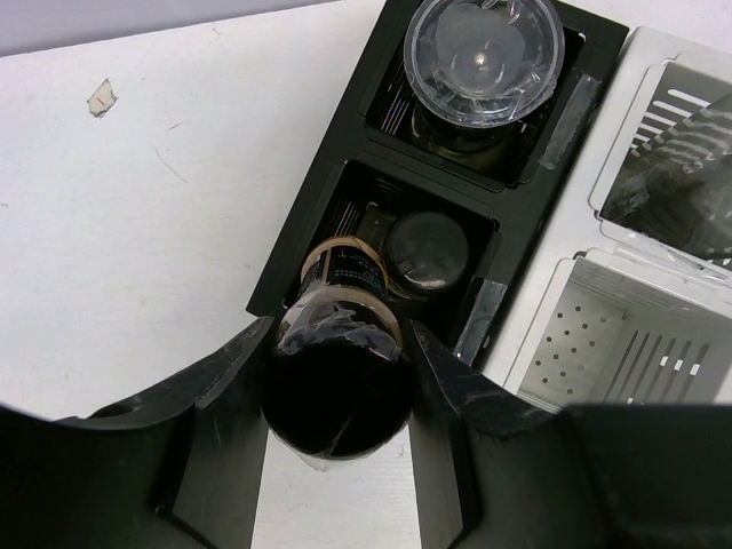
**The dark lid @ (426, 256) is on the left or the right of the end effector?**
Confirmed: right.

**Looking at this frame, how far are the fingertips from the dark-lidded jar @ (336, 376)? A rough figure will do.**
3 centimeters in a straight line.

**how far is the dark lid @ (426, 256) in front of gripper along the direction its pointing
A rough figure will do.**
Something like 5 centimeters.

